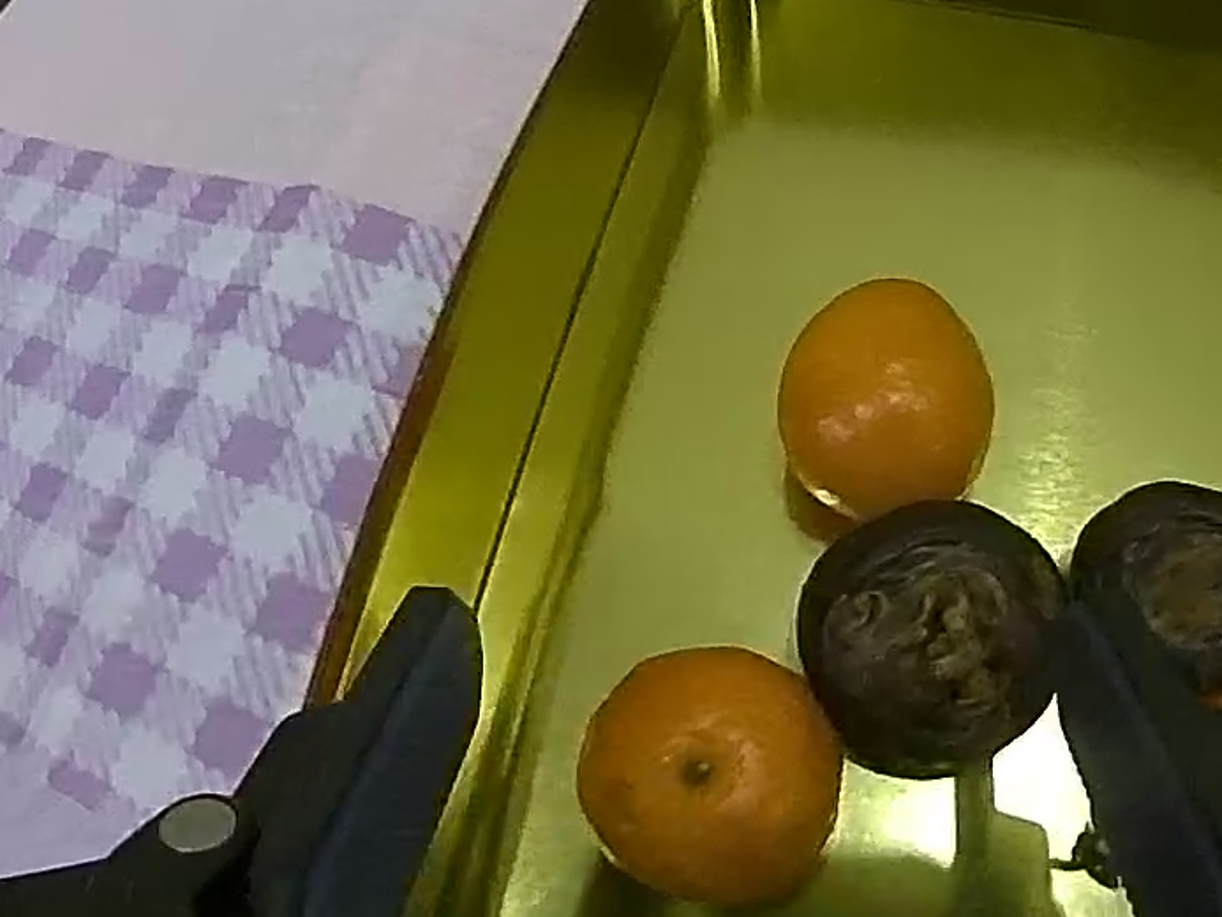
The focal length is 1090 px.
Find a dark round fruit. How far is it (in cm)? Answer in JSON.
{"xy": [926, 611], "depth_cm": 14.7}
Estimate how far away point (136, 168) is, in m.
0.238
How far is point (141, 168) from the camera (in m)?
0.237
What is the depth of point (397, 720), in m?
0.086
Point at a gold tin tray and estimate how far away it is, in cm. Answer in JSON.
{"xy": [1210, 150], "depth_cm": 21.8}
